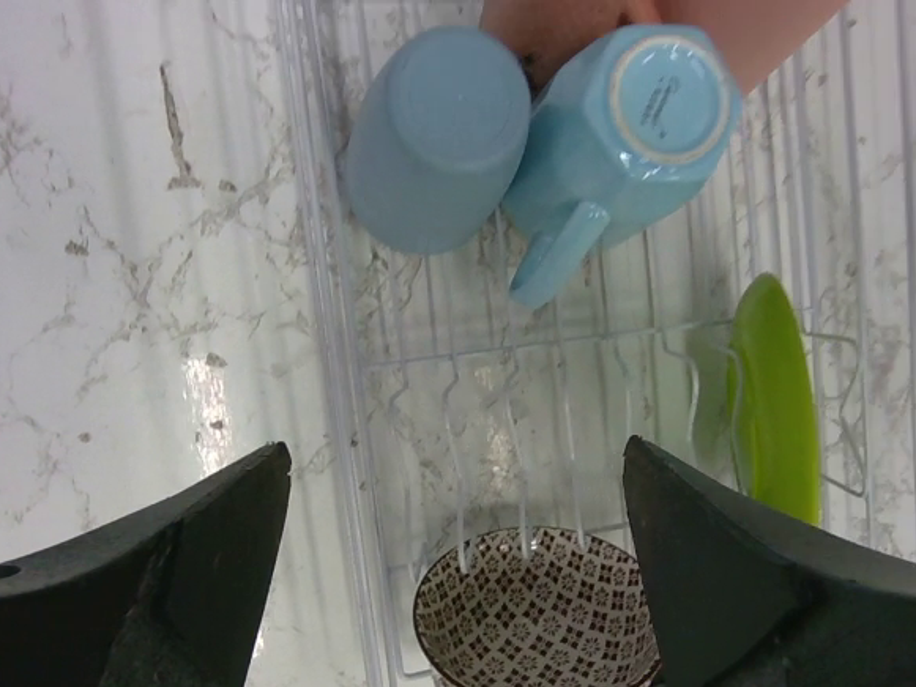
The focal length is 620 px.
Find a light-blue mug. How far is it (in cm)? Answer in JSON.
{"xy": [633, 122], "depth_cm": 22.2}
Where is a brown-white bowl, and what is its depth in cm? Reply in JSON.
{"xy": [538, 642], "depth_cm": 32.2}
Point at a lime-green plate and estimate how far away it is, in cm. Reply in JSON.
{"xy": [776, 445], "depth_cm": 25.9}
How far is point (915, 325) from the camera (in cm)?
41.4
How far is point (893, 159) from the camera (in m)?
0.40
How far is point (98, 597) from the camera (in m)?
0.07
